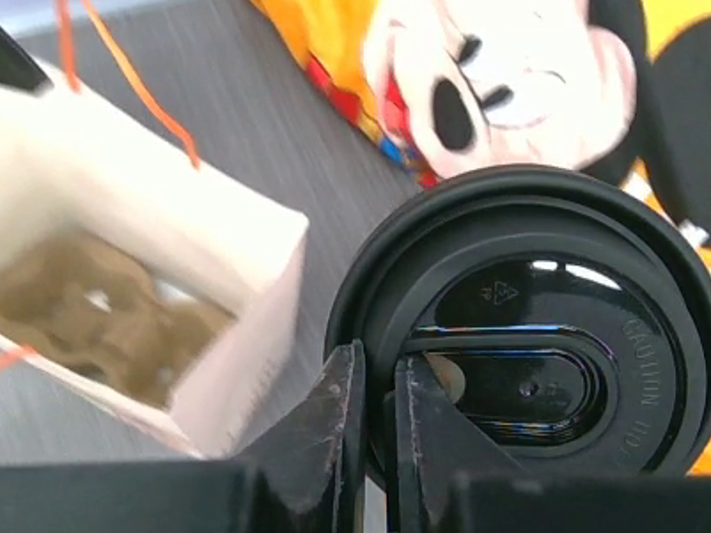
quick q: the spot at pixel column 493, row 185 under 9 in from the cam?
yes

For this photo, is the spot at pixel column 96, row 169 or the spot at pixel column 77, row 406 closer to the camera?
the spot at pixel column 96, row 169

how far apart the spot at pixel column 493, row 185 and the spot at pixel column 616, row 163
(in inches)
15.4 in

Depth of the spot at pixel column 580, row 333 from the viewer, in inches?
5.4 in

